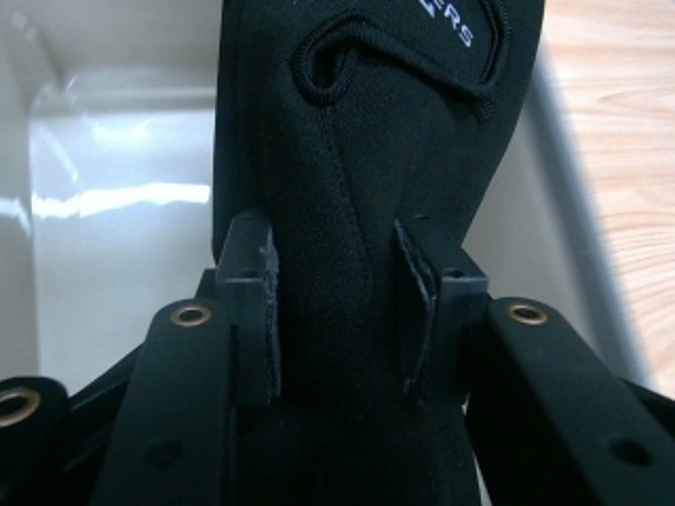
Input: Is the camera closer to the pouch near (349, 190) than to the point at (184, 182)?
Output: Yes
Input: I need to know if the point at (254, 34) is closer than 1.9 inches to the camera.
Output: No
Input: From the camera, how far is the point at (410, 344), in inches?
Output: 3.4 inches
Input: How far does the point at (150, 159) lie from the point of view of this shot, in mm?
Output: 207 millimetres
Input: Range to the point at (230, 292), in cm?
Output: 7.5 centimetres
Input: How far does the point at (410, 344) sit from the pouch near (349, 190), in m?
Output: 0.031 metres
